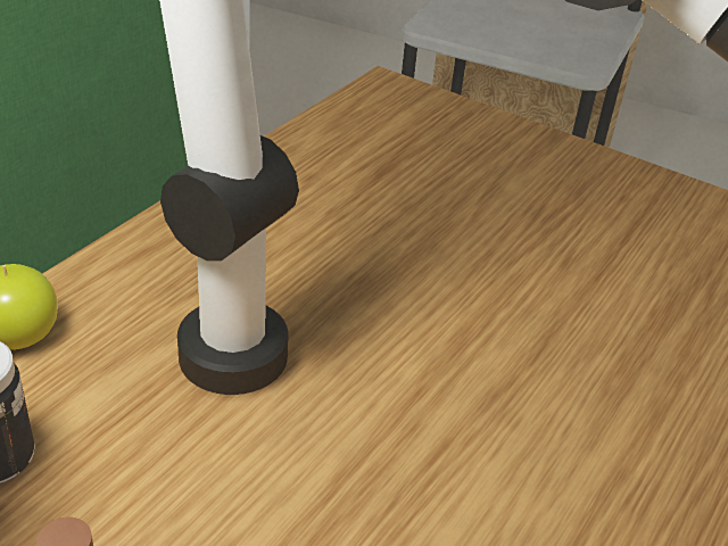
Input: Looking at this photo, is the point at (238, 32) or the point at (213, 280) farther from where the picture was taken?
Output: The point at (213, 280)
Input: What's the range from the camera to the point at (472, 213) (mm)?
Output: 1071 mm
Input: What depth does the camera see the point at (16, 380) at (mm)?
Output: 698 mm
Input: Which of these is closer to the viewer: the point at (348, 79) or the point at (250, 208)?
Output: The point at (250, 208)
